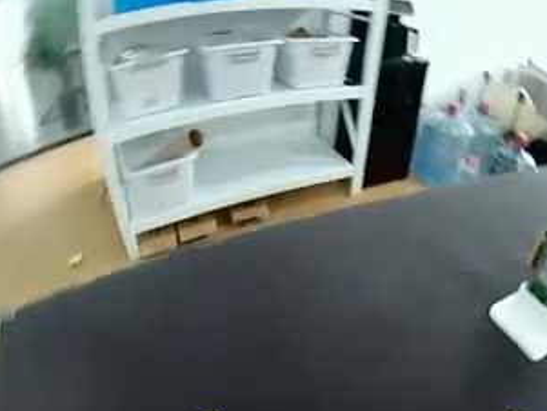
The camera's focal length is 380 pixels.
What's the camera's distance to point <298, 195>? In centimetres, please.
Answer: 192.9 centimetres
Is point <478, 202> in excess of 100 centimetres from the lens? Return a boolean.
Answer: false
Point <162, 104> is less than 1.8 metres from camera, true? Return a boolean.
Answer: true
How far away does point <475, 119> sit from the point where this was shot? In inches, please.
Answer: 79.3 inches
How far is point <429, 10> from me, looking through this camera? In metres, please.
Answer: 2.056 metres
